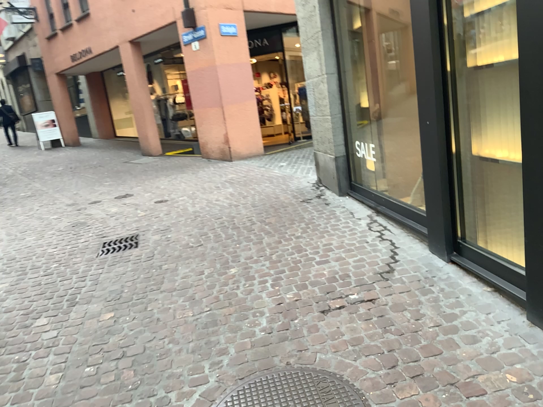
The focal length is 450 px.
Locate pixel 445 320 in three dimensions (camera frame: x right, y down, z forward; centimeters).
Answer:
(95, 62, 241)

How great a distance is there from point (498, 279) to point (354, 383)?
1.13 m

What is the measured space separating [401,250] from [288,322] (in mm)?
1193

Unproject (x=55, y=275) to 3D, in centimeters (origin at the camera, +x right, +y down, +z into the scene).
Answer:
(-185, 63, 396)

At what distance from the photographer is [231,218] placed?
16.0 ft

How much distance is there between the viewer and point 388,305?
2660 mm

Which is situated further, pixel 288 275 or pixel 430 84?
pixel 288 275

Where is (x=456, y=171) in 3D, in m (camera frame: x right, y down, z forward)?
(1.26, -0.21, 3.02)

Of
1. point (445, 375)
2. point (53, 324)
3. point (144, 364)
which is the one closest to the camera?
point (445, 375)

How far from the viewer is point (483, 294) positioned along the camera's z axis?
8.46 feet

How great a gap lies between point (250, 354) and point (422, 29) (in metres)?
2.16

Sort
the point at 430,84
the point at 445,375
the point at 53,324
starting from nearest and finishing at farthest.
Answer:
the point at 445,375, the point at 430,84, the point at 53,324

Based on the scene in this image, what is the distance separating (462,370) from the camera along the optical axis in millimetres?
2021

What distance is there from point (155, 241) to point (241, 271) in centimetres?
140

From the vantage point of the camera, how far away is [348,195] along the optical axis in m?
4.97

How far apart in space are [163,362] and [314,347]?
823 millimetres

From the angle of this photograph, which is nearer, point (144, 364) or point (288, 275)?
point (144, 364)

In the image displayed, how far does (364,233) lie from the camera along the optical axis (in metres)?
3.86

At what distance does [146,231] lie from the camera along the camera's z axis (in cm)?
491

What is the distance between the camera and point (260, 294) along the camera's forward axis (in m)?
3.04

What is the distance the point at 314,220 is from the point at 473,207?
1.64 meters

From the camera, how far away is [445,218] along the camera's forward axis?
9.89 ft
